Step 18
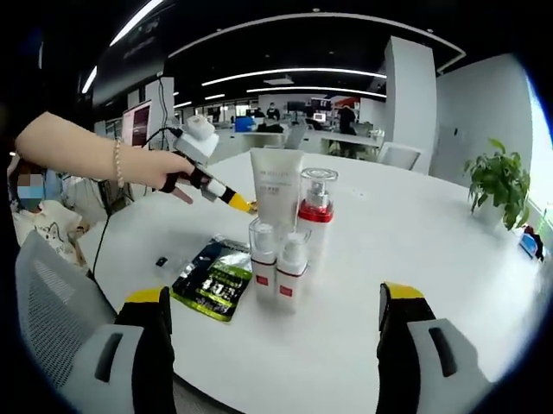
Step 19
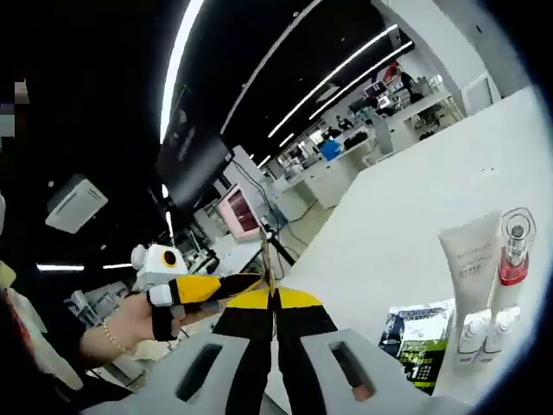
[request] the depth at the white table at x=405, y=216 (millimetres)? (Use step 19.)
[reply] 411
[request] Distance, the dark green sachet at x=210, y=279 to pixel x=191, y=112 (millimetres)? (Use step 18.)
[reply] 5924
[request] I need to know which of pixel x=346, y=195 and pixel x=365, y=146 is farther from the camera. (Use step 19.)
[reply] pixel x=365, y=146
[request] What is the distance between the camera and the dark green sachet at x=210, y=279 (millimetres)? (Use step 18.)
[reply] 255
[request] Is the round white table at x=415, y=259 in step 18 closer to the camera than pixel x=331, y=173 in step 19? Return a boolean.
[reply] true
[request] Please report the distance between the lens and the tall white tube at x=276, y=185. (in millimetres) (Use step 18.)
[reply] 203
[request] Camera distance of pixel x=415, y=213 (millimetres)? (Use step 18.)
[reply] 432
